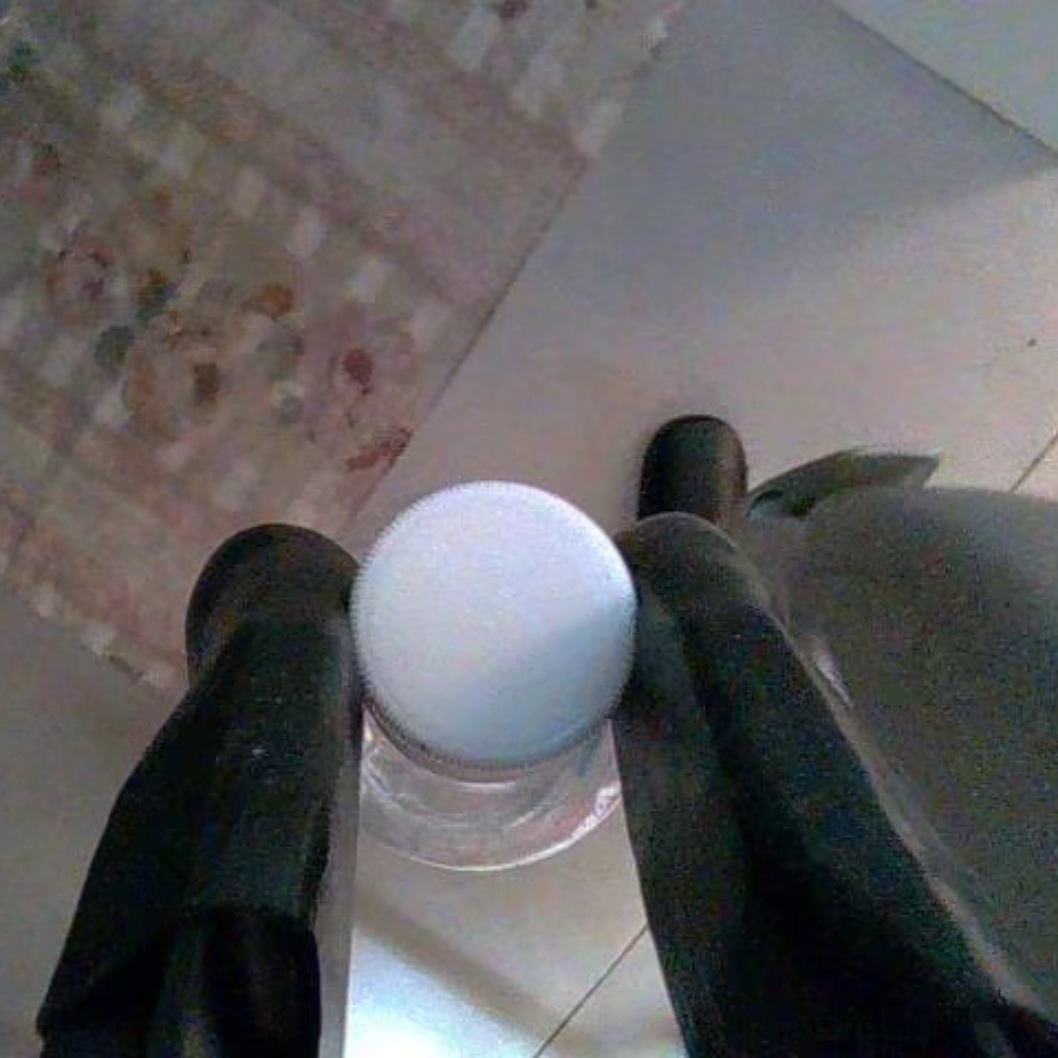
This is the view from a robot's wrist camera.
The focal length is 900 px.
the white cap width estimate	26 millimetres
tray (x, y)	Can't see any tray
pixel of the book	Not found
